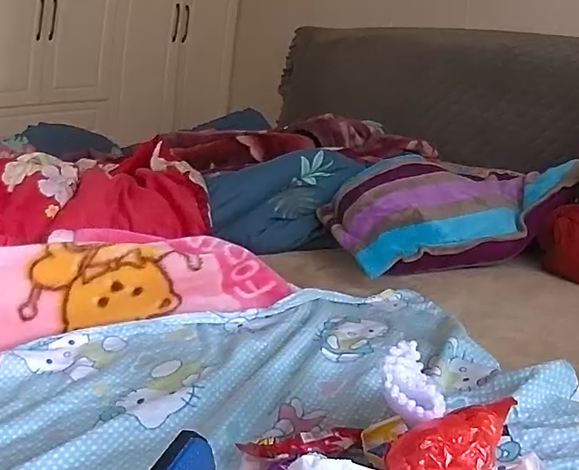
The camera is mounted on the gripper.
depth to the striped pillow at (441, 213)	34.6 in.
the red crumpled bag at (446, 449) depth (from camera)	10.6 in.
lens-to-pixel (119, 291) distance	24.2 in.
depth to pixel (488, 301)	30.0 in.
